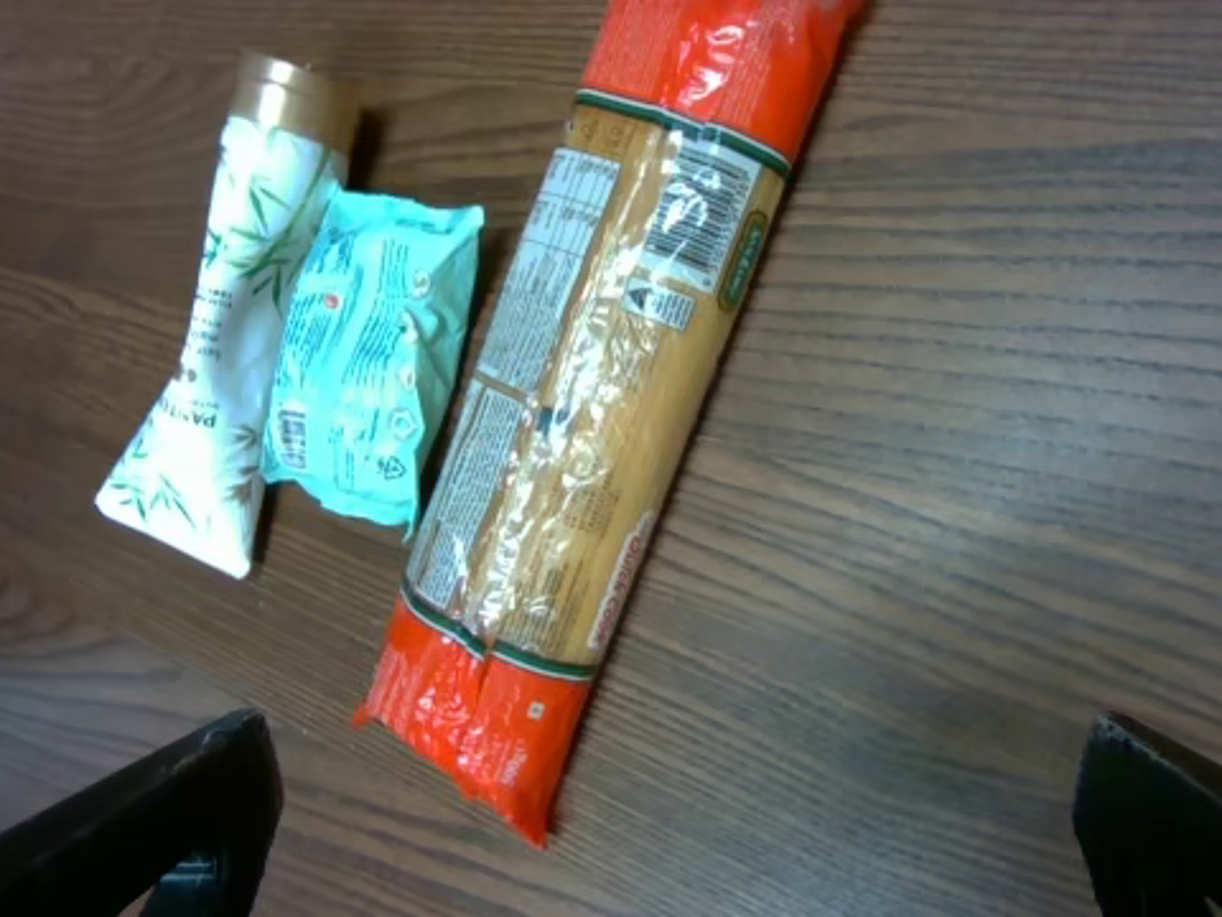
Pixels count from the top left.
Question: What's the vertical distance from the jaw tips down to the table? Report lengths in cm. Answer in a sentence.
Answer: The tool tip's height over the table is 18.0cm.

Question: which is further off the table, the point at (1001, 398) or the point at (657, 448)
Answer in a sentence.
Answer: Of the point at (1001, 398) and the point at (657, 448), the point at (657, 448) is higher.

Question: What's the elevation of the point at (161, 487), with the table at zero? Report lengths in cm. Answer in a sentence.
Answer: Relative to the table, the height of the point at (161, 487) is 3.1cm.

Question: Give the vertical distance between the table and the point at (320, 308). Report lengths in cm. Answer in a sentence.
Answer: Measured up from the table, the point at (320, 308) is at 2.8cm.

